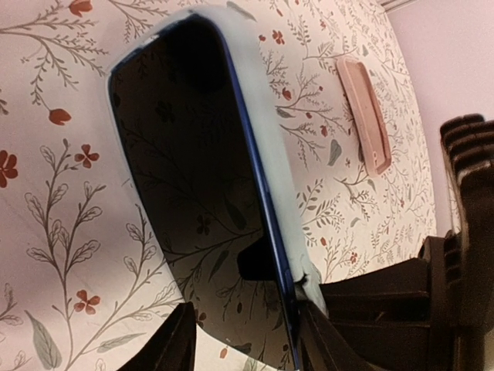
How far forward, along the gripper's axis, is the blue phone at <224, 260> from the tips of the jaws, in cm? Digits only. 1.3
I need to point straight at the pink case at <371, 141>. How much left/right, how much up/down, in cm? 15.8 to the right and 0.3 up
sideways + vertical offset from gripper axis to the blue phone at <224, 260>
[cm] 0.8 to the left and 1.8 up
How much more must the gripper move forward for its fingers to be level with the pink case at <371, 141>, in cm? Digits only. 23.4
